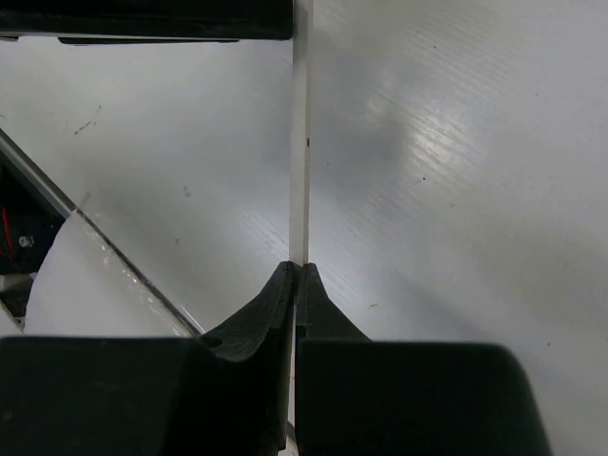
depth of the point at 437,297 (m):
0.230
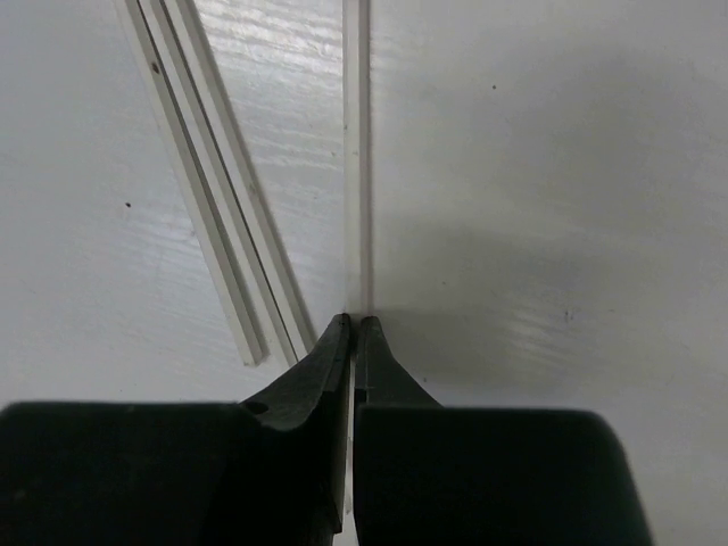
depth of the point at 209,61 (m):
0.126
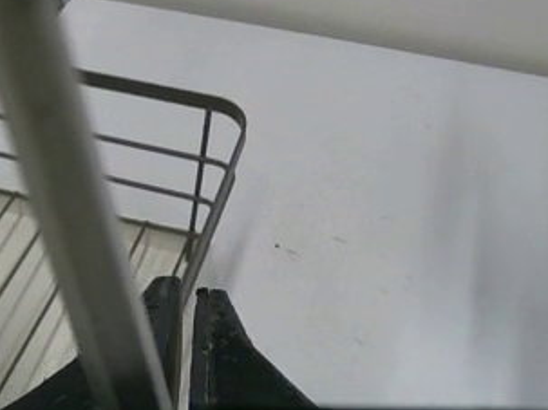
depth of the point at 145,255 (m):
0.468
